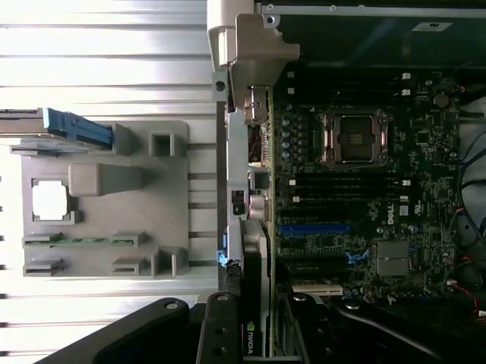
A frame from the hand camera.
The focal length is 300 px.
how far is the motherboard at (365, 205) from the gpu at (255, 299) in real life
a) 30.5 cm b) 53.9 cm
Answer:
a)
Is the motherboard at (365, 205) less than 23 cm from the camera?
a) No b) Yes
Answer:
a)
From where the camera is, is the surface at (452, 345) the more distant one compared to the surface at (312, 153)?
a) Yes b) No
Answer:
b)
